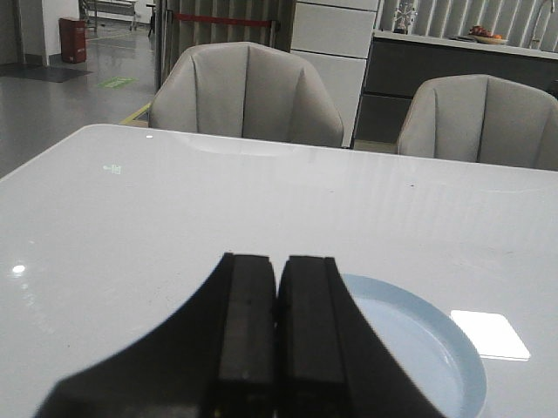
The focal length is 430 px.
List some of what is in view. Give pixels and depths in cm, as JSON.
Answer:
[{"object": "plate", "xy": [458, 344], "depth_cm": 38.2}]

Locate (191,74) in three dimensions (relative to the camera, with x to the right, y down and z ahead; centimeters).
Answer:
(-22.5, -29.3, 109.1)

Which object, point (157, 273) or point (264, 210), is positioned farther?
point (264, 210)

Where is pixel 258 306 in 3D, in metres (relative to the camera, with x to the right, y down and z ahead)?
(-0.005, 0.025, 0.092)

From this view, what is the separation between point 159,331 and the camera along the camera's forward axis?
0.08 metres

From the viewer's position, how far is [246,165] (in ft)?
2.48

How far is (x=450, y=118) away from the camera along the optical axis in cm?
107.7

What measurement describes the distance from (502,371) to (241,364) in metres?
0.36

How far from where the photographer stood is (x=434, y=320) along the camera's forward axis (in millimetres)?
408

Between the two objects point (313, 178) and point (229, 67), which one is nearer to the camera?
point (313, 178)

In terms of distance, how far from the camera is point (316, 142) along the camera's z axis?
110.5 centimetres

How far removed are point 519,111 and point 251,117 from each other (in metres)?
0.68

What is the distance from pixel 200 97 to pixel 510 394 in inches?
37.60

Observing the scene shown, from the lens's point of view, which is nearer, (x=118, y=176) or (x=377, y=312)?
(x=377, y=312)

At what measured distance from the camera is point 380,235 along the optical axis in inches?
22.13

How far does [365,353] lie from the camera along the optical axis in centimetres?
7.9

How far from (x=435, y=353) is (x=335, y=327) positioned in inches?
12.97

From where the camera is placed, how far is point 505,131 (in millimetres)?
1080
